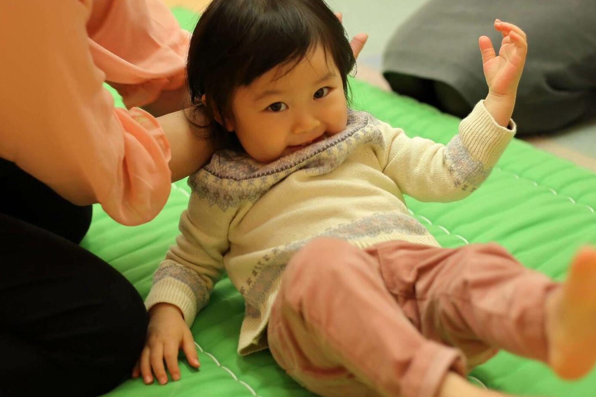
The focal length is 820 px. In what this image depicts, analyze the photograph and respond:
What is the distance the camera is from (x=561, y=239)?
1286 mm

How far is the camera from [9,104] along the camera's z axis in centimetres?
81

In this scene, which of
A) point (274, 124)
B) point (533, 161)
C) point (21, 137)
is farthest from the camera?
point (533, 161)

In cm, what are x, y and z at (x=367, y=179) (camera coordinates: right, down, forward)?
(9, -3, 111)

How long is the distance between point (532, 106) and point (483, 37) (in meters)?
0.68

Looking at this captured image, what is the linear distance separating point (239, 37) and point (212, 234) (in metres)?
0.27

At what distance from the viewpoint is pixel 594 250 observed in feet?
2.18

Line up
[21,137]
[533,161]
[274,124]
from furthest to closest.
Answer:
[533,161], [274,124], [21,137]

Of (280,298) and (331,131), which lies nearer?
(280,298)

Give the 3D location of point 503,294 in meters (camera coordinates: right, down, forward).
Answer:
(0.19, 0.09, 0.79)

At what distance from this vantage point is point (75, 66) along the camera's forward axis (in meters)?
0.82

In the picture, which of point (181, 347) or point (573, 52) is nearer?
point (181, 347)

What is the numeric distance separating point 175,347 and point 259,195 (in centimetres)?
23

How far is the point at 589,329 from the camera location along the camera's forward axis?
687 millimetres

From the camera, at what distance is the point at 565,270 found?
1.21 m

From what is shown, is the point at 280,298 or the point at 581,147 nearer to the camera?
the point at 280,298

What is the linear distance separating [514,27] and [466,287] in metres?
0.41

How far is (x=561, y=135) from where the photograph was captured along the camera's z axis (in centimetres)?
181

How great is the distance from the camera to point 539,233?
130 centimetres

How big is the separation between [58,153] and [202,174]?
288 mm

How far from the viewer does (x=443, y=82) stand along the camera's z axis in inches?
69.0

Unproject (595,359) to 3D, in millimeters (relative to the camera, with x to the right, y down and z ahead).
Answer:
(253, 136, 705)

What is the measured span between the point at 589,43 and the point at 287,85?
1.02 metres
